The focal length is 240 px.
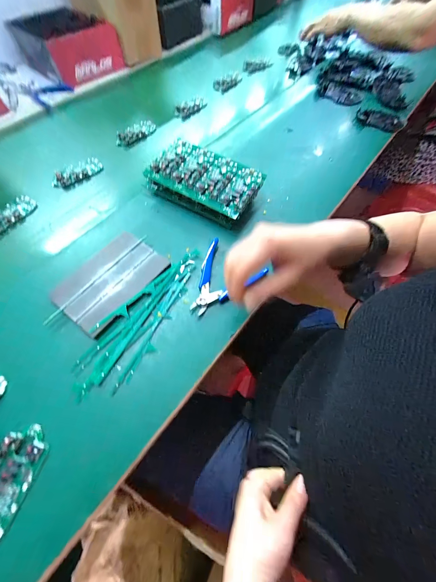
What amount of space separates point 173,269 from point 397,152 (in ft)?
3.225

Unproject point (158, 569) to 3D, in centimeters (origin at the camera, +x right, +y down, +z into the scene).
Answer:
(-12.4, 57.8, 49.0)

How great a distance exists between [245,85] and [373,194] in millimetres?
642

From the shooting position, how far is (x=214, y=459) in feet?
1.350

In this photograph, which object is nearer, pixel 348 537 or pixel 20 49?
pixel 348 537

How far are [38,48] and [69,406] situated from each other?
0.853m

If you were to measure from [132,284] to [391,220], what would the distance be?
1.246ft

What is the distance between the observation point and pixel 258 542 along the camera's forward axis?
0.231 metres

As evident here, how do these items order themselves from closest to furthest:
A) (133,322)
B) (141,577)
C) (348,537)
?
(348,537) < (133,322) < (141,577)

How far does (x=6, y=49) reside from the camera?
0.595m

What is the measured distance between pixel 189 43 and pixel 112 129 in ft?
1.800

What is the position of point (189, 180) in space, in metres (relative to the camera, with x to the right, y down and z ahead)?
(-0.049, -0.190, 0.405)

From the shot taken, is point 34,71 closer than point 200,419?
No

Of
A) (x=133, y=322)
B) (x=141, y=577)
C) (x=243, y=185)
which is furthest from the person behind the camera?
(x=141, y=577)

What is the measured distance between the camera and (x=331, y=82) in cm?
67.6

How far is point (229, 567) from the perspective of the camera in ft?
0.743

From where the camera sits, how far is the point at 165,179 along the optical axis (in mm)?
412

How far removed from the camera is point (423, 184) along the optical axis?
877 mm

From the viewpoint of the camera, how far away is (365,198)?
0.975 metres

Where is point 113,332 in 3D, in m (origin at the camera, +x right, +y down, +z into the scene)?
(-0.141, 0.056, 0.317)

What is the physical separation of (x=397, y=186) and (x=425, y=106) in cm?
25.7

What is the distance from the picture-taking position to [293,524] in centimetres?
23.2

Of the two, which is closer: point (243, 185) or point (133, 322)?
point (133, 322)
